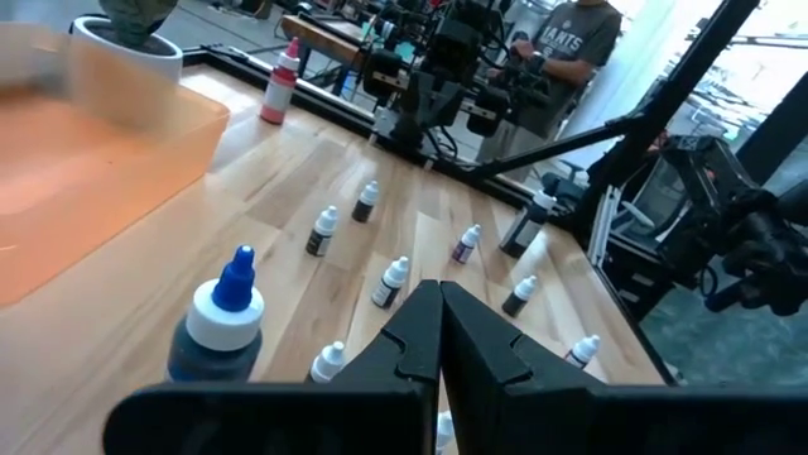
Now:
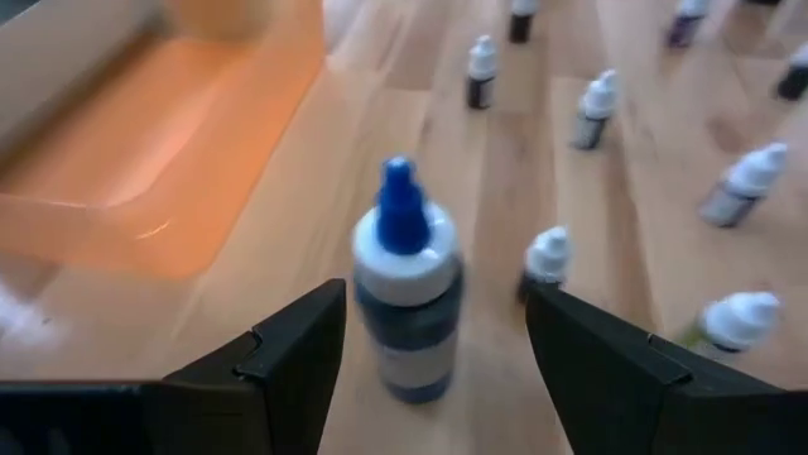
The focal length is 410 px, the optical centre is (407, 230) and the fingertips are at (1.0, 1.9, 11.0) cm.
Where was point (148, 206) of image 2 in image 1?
[12, 226]
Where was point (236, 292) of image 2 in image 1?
[39, 331]
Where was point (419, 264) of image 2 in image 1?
[235, 319]
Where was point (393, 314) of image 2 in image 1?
[197, 353]
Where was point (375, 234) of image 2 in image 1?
[213, 291]
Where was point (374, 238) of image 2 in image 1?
[211, 293]
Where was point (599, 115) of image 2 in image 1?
[393, 285]
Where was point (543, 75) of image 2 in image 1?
[368, 248]
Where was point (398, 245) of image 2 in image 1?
[225, 303]
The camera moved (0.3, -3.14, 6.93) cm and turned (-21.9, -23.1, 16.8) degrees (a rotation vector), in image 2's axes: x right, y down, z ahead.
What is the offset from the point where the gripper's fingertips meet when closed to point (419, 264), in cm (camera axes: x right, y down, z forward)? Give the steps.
Same point in image 1: (235, 319)
Lens distortion: small
With the camera's turn undone = (235, 319) rotated by (21.9, 23.1, -16.8) degrees = (418, 178)
Shift in y = 178 - 264 = -86 px
Pixels from centre = 178 - 230 = -52 px
Depth = (focal length * move down - pixels from centre * move ahead) / shift = (410 * (-3.14) - (-52) * 6.93) / (-86) = (-1287.4 - (-360.36)) / (-86) = -927.04 / (-86) = 10.8 cm
Right of the camera = (x - centre x) * depth / focal length = (419 - 407) * 10.8 / 410 = 0.3 cm
Down from the camera = (y - centre y) * depth / focal length = (264 - 230) * 10.8 / 410 = 0.9 cm
Offset = (right, down, depth) - fingertips = (0.3, 0.9, 10.8) - (1.0, 1.9, 11.0) = (-0.7, -1.0, -0.2) cm
Between the fingers? maybe
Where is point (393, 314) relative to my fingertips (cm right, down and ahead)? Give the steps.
Same point in image 1: (197, 353)
Lens distortion: small
With the camera's turn undone = (197, 353) rotated by (21.9, 23.1, -16.8) degrees = (399, 214)
Shift in y = 214 - 314 = -100 px
Pixels from centre = 214 - 230 = -16 px
Depth = (focal length * move down - pixels from centre * move ahead) / shift = (410 * (-3.14) - (-16) * 6.93) / (-100) = (-1287.4 - (-110.88)) / (-100) = -1176.52 / (-100) = 11.8 cm
Right of the camera = (x - centre x) * depth / focal length = (393 - 407) * 11.8 / 410 = -0.4 cm
Down from the camera = (y - centre y) * depth / focal length = (314 - 230) * 11.8 / 410 = 2.4 cm
Offset = (right, down, depth) - fingertips = (-0.4, 2.4, 11.8) - (1.0, 1.9, 11.0) = (-1.4, 0.5, 0.8) cm
Between the fingers? maybe
